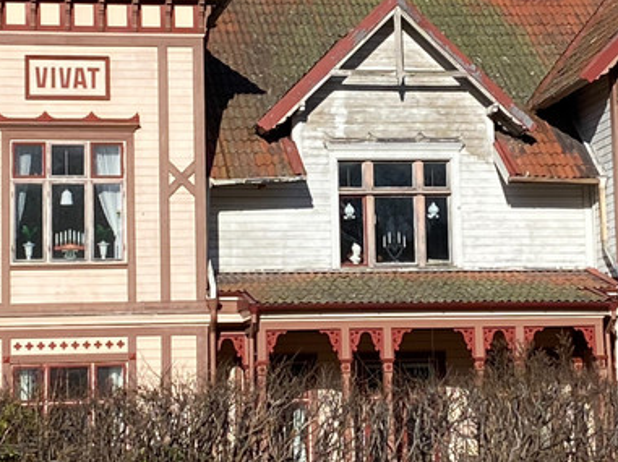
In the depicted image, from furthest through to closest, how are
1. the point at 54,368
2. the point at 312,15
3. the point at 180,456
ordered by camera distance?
the point at 312,15 → the point at 54,368 → the point at 180,456

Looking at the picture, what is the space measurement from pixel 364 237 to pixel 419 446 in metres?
9.87

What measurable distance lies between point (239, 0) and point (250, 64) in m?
2.18

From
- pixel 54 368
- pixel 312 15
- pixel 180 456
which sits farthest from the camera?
pixel 312 15

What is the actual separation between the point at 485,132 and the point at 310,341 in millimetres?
4474

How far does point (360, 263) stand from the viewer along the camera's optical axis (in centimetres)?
2746

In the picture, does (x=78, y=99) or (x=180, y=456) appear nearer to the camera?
(x=180, y=456)

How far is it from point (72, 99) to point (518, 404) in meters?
9.82

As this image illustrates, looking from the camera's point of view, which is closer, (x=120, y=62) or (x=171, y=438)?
(x=171, y=438)

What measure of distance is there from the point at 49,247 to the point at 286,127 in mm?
4520

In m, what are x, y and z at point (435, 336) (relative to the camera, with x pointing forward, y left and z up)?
(28.08, -2.07, -1.73)

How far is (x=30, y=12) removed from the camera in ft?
82.8

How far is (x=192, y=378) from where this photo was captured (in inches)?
953

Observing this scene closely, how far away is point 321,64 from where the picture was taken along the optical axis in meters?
27.1

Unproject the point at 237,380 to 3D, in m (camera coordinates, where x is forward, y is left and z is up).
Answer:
(17.59, 0.72, -1.52)

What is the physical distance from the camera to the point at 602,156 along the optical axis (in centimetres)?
2784

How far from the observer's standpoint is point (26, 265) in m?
25.0

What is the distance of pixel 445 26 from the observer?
102 ft

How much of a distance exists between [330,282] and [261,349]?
1658mm

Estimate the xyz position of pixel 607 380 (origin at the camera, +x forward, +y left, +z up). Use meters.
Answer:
(19.47, -3.40, -1.70)

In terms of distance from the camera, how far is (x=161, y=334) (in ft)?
82.8

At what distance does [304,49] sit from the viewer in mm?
29578
